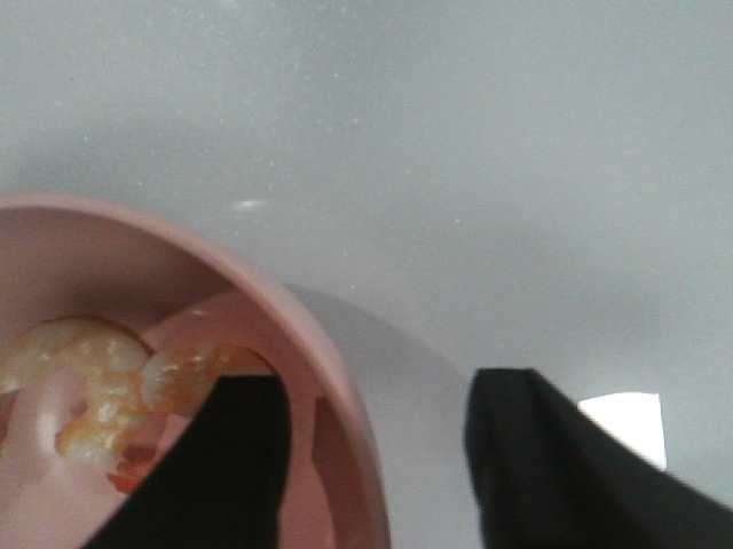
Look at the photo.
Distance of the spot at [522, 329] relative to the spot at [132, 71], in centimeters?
I'd say 13.0cm.

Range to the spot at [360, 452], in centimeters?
Looks like 14.1cm.

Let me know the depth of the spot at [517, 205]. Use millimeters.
That's 147mm.

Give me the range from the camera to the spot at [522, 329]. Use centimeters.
Looks like 14.9cm.

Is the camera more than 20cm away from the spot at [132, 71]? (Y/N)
N.

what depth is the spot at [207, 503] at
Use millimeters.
I'd estimate 74mm.

